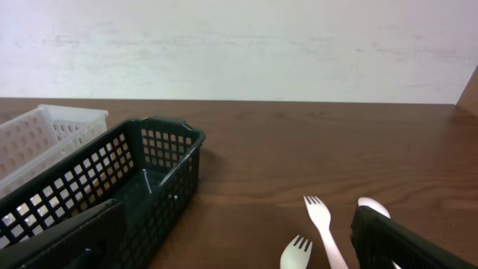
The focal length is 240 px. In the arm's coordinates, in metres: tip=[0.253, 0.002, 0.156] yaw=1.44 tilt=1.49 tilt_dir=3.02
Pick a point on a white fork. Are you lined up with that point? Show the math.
White fork: pixel (319, 213)
Spot straight below the gripper: below the picture
Offset right in the picture ≈ 0.096 m
Offset up in the picture ≈ 0.154 m
Picture right, in the arm's axes = (cos(yaw), sin(yaw)) = (cos(1.44), sin(1.44)) = (0.130, 0.991)
Picture up, in the arm's axes = (-sin(yaw), cos(yaw)) = (-0.991, 0.130)
Move = offset right × picture right + offset up × picture up = 0.096 × (0.130, 0.991) + 0.154 × (-0.991, 0.130) = (-0.140, 0.115) m
New position = tip + move = (0.253, 0.002) + (-0.140, 0.115) = (0.113, 0.117) m
Length of the move = √((-0.140)² + 0.115²) = 0.181 m
Lined up (within 0.02 m)? 0.181 ≥ 0.02, so no
